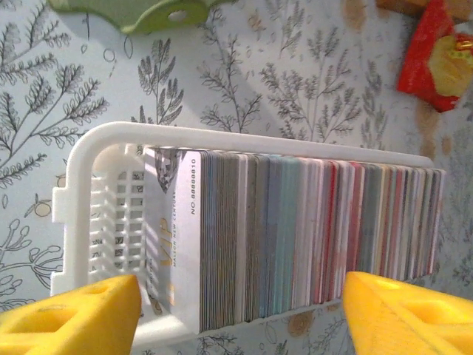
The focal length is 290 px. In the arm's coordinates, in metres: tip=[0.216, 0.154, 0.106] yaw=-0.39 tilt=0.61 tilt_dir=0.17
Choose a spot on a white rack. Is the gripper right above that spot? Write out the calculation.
White rack: pixel (97, 148)
Going straight down, the gripper lands at: (194, 248)
Error right in the picture: about -0.035 m
Error up in the picture: about 0.045 m
Picture right, in the arm's axes = (cos(yaw), sin(yaw)) = (cos(-0.39), sin(-0.39)) = (0.925, -0.380)
Picture up, in the arm's axes = (-sin(yaw), cos(yaw)) = (0.380, 0.925)
Move = error right * picture right + error up * picture up = -0.035 * (0.925, -0.380) + 0.045 * (0.380, 0.925) = (-0.015, 0.055) m
Goal = tip + move = (0.216, 0.154) + (-0.015, 0.055) = (0.201, 0.209) m
Length of the move = sqrt((-0.015)^2 + 0.055^2) = 0.057 m
Lined up (within 0.02 m)? 0.057 >= 0.02, so no
